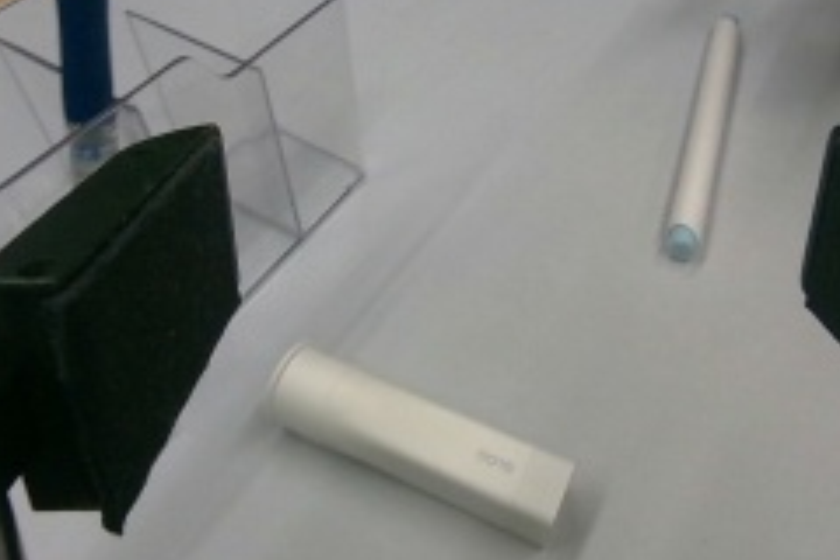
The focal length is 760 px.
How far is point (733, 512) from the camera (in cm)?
21.8
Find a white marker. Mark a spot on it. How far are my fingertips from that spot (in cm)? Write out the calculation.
Where the fingertips would meet: pixel (502, 170), depth ≈ 10.8 cm
White marker: pixel (488, 474), depth ≈ 20.5 cm
Forward = object depth − fingertip depth = 20.5 − 10.8 = 9.7 cm
Right of the fingertips ≈ 0.0 cm
Down from the fingertips ≈ 7.8 cm
Distance = √(forward² + right² + down²) = √(9.7² + 0.0² + 7.8²) = 12.4 cm
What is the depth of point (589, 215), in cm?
29.4
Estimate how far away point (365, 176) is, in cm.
30.9
